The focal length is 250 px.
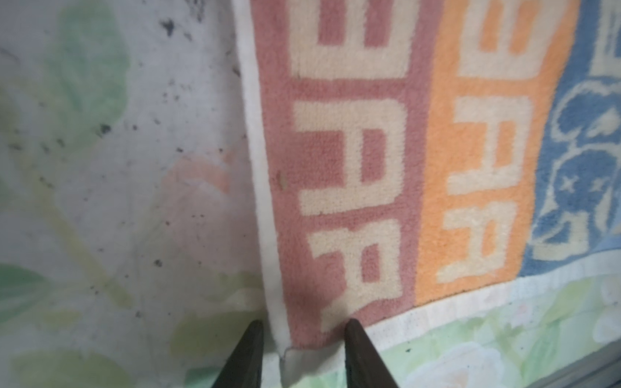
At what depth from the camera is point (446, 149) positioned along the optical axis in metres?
0.093

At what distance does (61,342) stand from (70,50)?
0.267 feet

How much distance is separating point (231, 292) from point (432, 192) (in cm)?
8.4

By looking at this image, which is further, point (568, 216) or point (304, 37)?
point (568, 216)

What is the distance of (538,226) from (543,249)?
0.61 inches

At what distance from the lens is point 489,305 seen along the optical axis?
0.129 meters

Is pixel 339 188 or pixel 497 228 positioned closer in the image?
pixel 339 188

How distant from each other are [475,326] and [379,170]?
0.363ft

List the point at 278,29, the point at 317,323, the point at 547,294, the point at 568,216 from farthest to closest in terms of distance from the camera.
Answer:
the point at 547,294 → the point at 568,216 → the point at 317,323 → the point at 278,29

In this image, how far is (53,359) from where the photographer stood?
0.077m

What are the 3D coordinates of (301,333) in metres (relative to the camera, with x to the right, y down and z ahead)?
(-0.004, 0.051, 0.097)

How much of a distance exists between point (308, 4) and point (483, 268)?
4.98 inches

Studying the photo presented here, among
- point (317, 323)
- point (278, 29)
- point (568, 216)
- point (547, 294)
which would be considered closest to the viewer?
point (278, 29)

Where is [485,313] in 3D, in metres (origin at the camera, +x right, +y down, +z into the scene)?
(0.095, 0.061, 0.136)

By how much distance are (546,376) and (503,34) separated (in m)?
0.216

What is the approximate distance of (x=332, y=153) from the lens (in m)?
0.084

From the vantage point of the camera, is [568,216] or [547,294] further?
[547,294]

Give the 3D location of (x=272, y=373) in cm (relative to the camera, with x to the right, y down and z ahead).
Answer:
(-1.6, 7.1, 10.4)

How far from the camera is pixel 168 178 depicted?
74 mm

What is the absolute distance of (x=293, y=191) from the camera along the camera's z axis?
0.084 metres

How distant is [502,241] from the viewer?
116 mm

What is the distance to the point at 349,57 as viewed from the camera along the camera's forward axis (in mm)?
77

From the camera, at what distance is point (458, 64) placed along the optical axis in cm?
8.5
